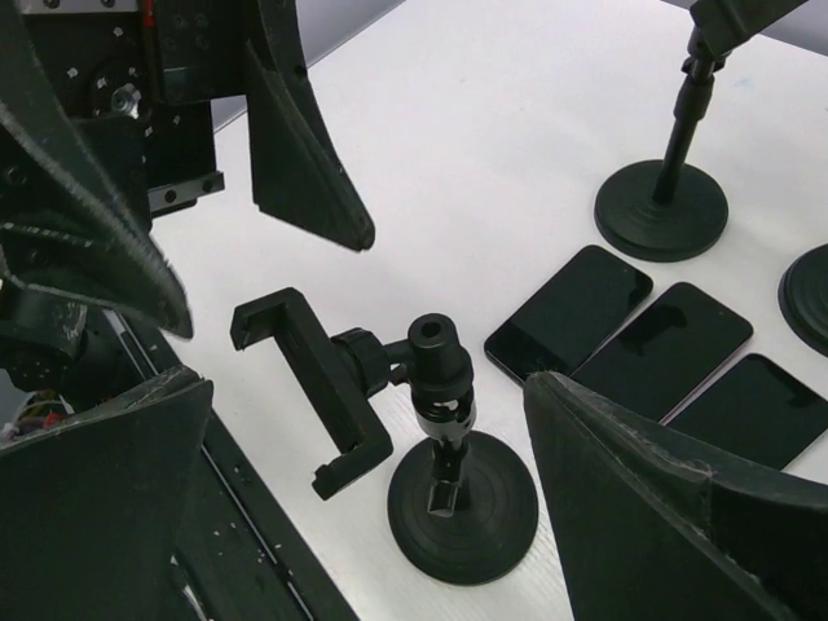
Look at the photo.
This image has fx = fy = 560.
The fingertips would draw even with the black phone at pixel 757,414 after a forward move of 11.8 centimetres.
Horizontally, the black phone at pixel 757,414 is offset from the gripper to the right.
